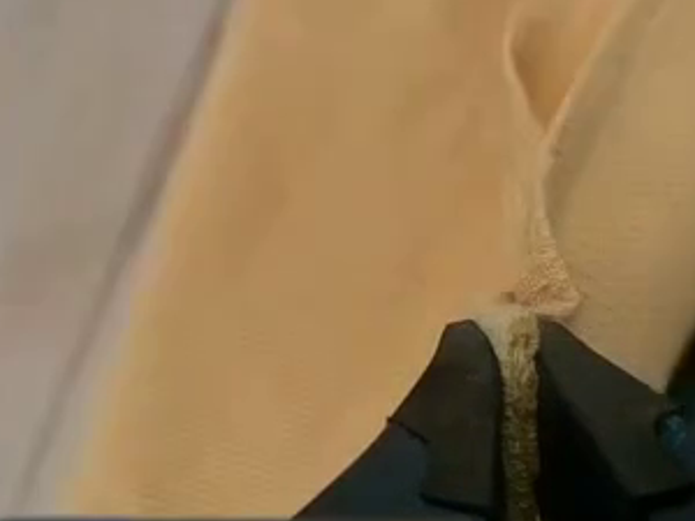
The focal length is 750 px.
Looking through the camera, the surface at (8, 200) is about 35.5 cm away.
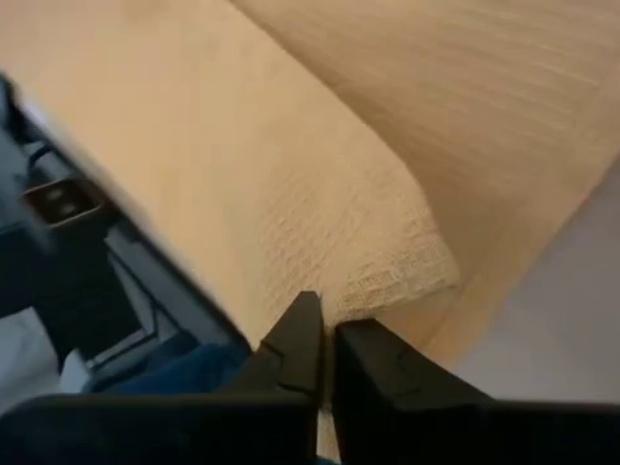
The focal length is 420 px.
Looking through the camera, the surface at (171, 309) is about 204.6 cm away.
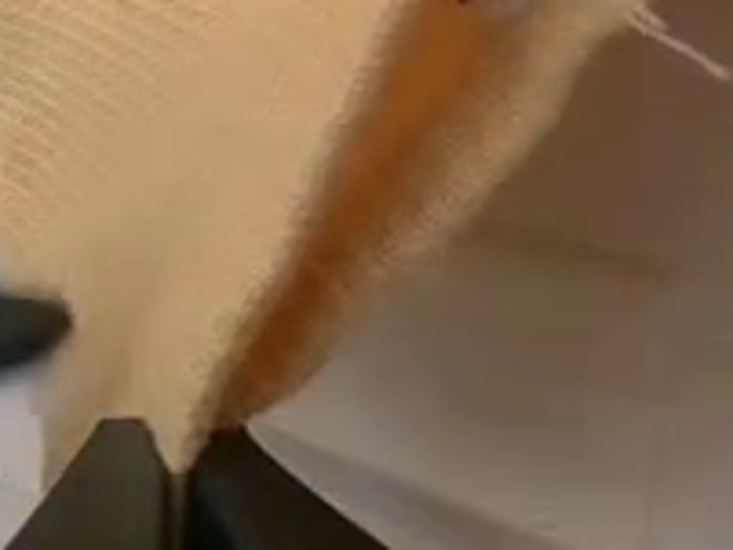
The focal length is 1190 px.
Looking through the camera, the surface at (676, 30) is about 14.6 cm away.
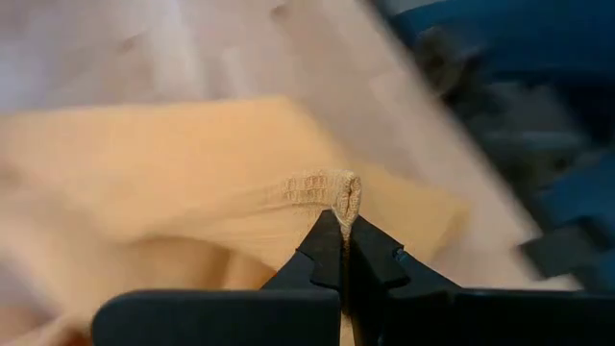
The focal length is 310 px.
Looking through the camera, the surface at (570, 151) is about 24.5 cm away.
